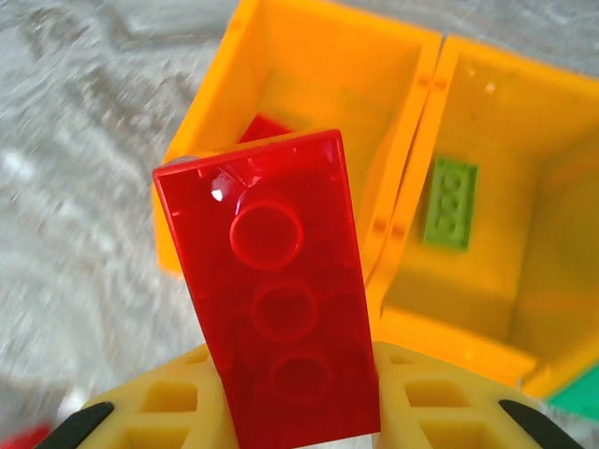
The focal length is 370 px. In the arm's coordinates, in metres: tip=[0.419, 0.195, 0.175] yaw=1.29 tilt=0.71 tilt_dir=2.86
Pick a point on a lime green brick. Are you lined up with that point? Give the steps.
Lime green brick: at (449, 201)
Spot straight below the gripper: (304, 363)
Offset right in the picture ≈ 0.104 m
Offset up in the picture ≈ 0.093 m
Picture right, in the arm's axes = (cos(yaw), sin(yaw)) = (cos(1.29), sin(1.29)) = (0.277, 0.961)
Picture up, in the arm's axes = (-sin(yaw), cos(yaw)) = (-0.961, 0.277)
Move = offset right * picture right + offset up * picture up = 0.104 * (0.277, 0.961) + 0.093 * (-0.961, 0.277) = (-0.061, 0.126) m
Goal = tip + move = (0.419, 0.195) + (-0.061, 0.126) = (0.358, 0.321) m
Length of the move = sqrt((-0.061)^2 + 0.126^2) = 0.140 m
Lined up (within 0.02 m)? 0.140 >= 0.02, so no
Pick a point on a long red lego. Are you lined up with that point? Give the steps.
Long red lego: at (282, 299)
Spot straight below the gripper: (304, 363)
Offset right in the picture ≈ -0.004 m
Offset up in the picture ≈ 0.014 m
Picture right, in the arm's axes = (cos(yaw), sin(yaw)) = (cos(1.29), sin(1.29)) = (0.277, 0.961)
Picture up, in the arm's axes = (-sin(yaw), cos(yaw)) = (-0.961, 0.277)
Move = offset right * picture right + offset up * picture up = -0.004 * (0.277, 0.961) + 0.014 * (-0.961, 0.277) = (-0.015, 0.000) m
Goal = tip + move = (0.419, 0.195) + (-0.015, 0.000) = (0.404, 0.195) m
Length of the move = sqrt((-0.015)^2 + 0.000^2) = 0.015 m
Lined up (within 0.02 m)? 0.015 < 0.02, so yes
